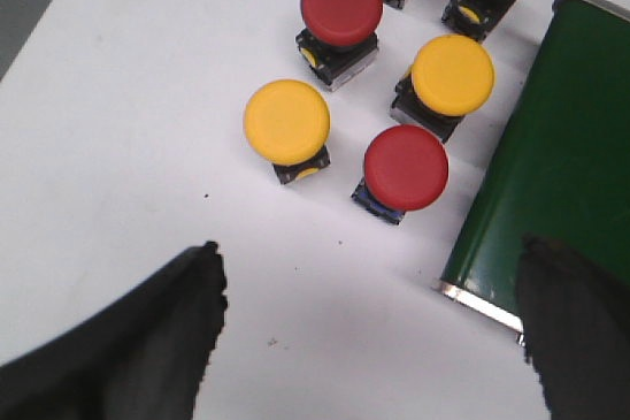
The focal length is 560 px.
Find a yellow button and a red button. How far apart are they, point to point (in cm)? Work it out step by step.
Yellow button: pixel (287, 114), depth ≈ 25.0 cm
Red button: pixel (405, 166), depth ≈ 24.9 cm
Difference across the image ≈ 5.7 cm
Depth difference = 25.0 − 24.9 = 0.1 cm
Distance = √(difference across the image² + depth difference²) = √(5.7² + 0.1²) = 5.7 cm
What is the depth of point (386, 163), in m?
0.249
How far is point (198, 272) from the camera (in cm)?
10.9
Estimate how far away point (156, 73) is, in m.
0.326
